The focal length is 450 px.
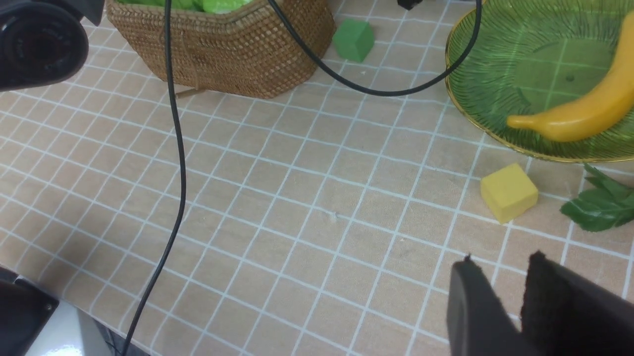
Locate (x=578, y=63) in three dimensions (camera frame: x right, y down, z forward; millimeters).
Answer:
(260, -127, 466)

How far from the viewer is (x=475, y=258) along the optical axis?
40.3cm

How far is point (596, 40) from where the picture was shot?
471mm

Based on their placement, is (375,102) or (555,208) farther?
(375,102)

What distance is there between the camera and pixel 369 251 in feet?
1.435

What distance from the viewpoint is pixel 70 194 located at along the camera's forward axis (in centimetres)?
60.5

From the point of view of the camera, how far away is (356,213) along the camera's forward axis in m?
0.461

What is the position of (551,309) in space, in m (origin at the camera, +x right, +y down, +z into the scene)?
(0.046, 0.025, 0.093)

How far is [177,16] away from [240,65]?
88 millimetres

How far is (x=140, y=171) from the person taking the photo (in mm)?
586

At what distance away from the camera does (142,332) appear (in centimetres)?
47.2

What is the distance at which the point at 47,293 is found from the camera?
1.758 ft

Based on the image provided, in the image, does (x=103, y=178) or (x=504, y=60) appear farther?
(x=103, y=178)

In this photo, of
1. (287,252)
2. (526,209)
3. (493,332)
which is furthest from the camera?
(287,252)

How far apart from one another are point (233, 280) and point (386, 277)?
0.527 feet

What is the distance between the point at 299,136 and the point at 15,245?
405 mm

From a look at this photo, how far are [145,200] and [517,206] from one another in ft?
1.393

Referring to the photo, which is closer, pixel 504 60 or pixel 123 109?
pixel 504 60

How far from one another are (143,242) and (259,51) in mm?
259

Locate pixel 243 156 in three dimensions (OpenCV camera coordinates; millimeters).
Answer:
(-100, -35, 545)

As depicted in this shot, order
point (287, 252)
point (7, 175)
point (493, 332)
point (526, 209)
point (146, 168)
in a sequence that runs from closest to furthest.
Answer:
point (493, 332)
point (526, 209)
point (287, 252)
point (146, 168)
point (7, 175)

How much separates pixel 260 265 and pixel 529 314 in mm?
385

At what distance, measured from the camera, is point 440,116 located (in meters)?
0.485
